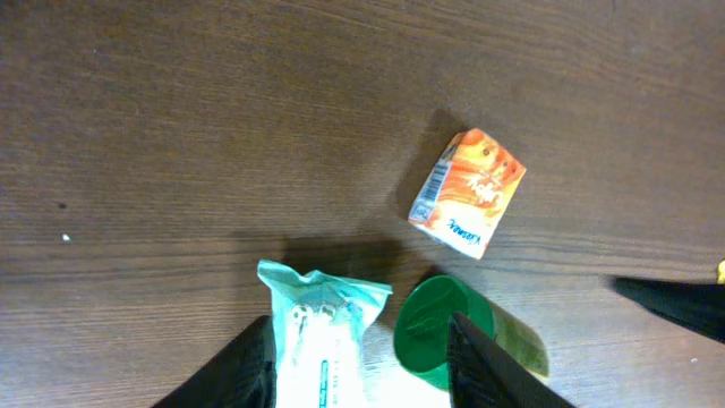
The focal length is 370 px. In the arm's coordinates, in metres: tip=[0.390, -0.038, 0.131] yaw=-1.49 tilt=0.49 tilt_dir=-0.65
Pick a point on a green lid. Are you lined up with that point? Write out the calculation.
Green lid: at (442, 296)
Where the gripper would land: (284, 236)
Gap right in the image ≈ 0.096 m
Gap up in the image ≈ -0.039 m
Image right, in the arm's axes = (cos(yaw), sin(yaw)) = (cos(-1.49), sin(-1.49)) = (0.081, -0.997)
Image up, in the arm's axes = (-sin(yaw), cos(yaw)) = (0.997, 0.081)
Move = gap right × image right + gap up × image up = 0.096 × (0.081, -0.997) + (-0.039) × (0.997, 0.081) = (-0.031, -0.099) m
Target = tip + move = (0.390, -0.038) + (-0.031, -0.099) = (0.359, -0.137) m
Length of the move = √((-0.031)² + (-0.099)²) = 0.104 m
Lined up (within 0.02 m)? 0.104 ≥ 0.02, so no
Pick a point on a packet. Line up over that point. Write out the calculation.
Packet: at (474, 177)
Where the gripper would land: (284, 236)
Gap right in the image ≈ 0.119 m
Gap up in the image ≈ 0.038 m
Image right, in the arm's axes = (cos(yaw), sin(yaw)) = (cos(-1.49), sin(-1.49)) = (0.081, -0.997)
Image up, in the arm's axes = (-sin(yaw), cos(yaw)) = (0.997, 0.081)
Move = gap right × image right + gap up × image up = 0.119 × (0.081, -0.997) + 0.038 × (0.997, 0.081) = (0.048, -0.116) m
Target = tip + move = (0.390, -0.038) + (0.048, -0.116) = (0.438, -0.154) m
Length of the move = √(0.048² + (-0.116)²) = 0.126 m
Lined up before the move (within 0.02 m)? 0.126 ≥ 0.02, so no
